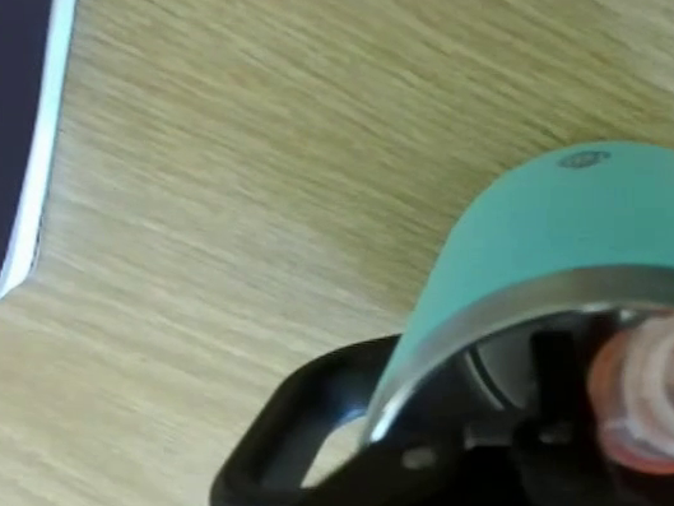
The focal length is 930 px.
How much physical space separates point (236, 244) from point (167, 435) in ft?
0.213

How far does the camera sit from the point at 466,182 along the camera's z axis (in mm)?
233

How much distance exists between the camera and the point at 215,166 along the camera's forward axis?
0.249 meters

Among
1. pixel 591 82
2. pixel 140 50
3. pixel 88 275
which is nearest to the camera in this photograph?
pixel 591 82

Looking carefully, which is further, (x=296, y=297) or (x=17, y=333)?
(x=17, y=333)

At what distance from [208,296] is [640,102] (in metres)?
0.125

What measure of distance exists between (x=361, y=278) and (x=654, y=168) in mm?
86

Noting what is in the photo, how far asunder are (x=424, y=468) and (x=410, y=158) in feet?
0.427

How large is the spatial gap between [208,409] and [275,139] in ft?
0.272

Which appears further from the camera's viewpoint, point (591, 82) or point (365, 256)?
point (365, 256)

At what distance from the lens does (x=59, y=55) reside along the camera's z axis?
0.246 meters

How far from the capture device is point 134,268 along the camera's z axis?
0.869 ft

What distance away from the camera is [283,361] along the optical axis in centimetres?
26.3

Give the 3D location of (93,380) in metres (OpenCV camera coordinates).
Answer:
(-0.069, 0.037, 0.280)

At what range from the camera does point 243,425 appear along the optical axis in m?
0.273

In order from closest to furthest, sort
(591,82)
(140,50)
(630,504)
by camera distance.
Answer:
(630,504)
(591,82)
(140,50)

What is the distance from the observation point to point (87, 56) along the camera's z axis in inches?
9.79

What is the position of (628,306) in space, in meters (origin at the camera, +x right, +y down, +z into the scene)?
(0.044, 0.008, 0.135)

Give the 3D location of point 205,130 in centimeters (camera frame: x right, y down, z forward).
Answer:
(-3.3, -3.1, 24.7)

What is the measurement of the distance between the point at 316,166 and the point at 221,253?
0.037 meters

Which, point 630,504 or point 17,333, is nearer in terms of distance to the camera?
point 630,504

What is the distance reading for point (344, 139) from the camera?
0.238 m

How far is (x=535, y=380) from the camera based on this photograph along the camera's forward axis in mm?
146
